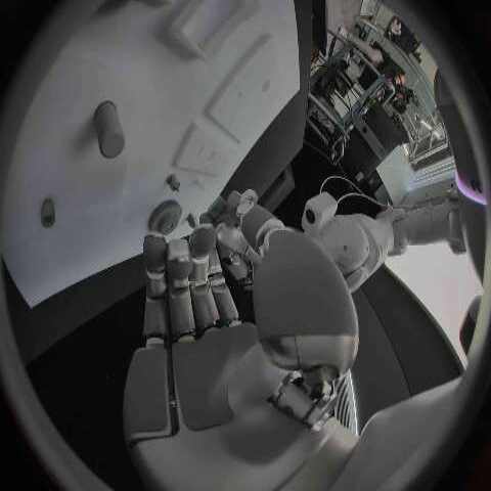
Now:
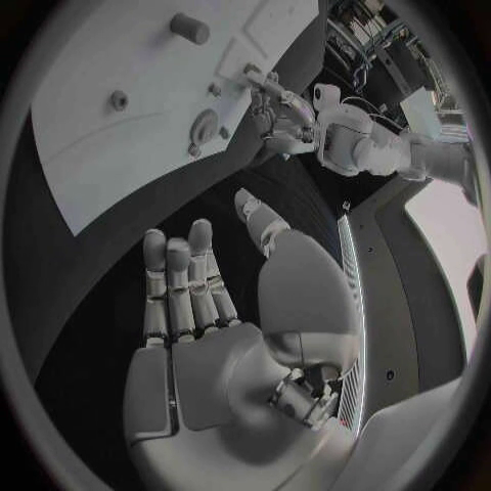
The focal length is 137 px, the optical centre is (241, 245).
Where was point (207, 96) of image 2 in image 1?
[165, 188]
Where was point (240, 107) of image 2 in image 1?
[209, 195]
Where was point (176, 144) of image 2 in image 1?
[133, 235]
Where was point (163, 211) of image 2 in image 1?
[125, 289]
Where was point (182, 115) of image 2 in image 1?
[136, 209]
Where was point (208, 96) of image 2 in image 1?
[166, 189]
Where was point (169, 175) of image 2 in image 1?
[129, 260]
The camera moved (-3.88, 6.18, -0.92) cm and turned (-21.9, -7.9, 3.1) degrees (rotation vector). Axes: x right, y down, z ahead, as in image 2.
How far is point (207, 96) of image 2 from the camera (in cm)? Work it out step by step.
Match in image 1: (165, 188)
Lens distortion: too large to triangulate
Estimated depth ≈ 16.1 cm
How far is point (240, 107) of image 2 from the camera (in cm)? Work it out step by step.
Match in image 1: (209, 195)
Lens distortion: too large to triangulate
Estimated depth ≈ 25.5 cm
